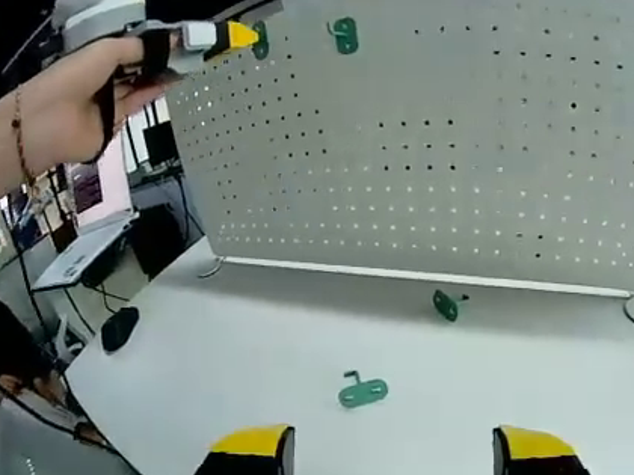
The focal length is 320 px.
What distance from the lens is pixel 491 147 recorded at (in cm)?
28.5

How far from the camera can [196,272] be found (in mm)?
599

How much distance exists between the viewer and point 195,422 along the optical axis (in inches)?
11.11

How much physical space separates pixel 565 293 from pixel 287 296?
375 millimetres

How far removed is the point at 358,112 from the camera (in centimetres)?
34.2

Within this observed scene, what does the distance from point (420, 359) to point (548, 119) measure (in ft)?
0.92

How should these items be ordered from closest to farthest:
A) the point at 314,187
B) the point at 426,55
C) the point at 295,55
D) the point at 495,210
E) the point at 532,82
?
the point at 532,82, the point at 426,55, the point at 495,210, the point at 295,55, the point at 314,187

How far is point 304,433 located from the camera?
24.6cm

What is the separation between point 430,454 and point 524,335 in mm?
167

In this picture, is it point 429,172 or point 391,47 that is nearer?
point 391,47

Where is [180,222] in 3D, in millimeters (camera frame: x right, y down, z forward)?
(-1175, -156, 2554)

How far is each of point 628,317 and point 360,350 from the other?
32.9 centimetres

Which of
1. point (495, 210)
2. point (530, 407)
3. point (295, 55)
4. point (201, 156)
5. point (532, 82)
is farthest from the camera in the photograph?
point (201, 156)

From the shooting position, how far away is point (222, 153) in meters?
0.47

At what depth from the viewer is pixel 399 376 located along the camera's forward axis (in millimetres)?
277

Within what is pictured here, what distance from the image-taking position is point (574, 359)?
0.719ft

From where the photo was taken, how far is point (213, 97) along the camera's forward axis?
0.43m

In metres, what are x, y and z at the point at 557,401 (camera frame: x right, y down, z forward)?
(0.204, 0.141, 0.190)

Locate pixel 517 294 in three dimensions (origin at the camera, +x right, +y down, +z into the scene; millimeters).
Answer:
(241, 66, 328)

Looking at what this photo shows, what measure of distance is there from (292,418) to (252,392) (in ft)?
0.20

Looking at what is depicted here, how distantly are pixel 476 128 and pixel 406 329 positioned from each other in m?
0.23

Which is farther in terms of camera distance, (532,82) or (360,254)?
(360,254)

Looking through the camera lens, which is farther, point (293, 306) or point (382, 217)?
point (293, 306)
